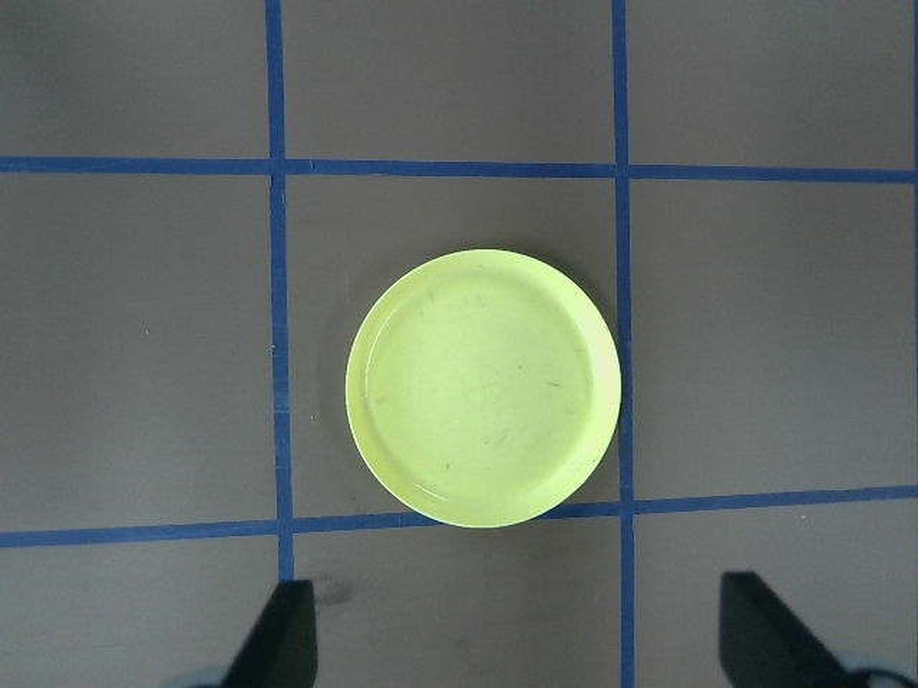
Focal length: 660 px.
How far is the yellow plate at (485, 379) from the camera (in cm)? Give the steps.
True span ≈ 18.5 cm
Edges: (385, 486), (580, 291)
Span in pixels = √((580 − 385)² + (486 − 291)²) = 276 px
Distance from the camera = focal length × true span ÷ span in pixels = 660 × 18.5 ÷ 276 = 44.2 cm
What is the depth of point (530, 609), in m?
0.467
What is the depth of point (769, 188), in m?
0.481
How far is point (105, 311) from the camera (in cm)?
42.3
